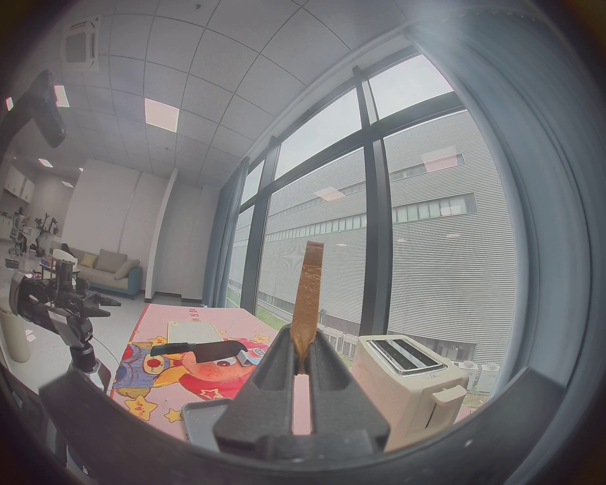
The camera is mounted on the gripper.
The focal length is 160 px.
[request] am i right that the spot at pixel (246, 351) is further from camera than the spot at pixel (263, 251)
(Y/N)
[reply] N.
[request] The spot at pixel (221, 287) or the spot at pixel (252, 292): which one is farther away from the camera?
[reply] The spot at pixel (221, 287).
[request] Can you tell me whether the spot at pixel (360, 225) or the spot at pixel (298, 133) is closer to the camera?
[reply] The spot at pixel (360, 225).
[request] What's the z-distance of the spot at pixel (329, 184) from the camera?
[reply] ~1.22 m.
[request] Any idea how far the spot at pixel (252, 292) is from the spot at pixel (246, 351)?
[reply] ~1.39 m.
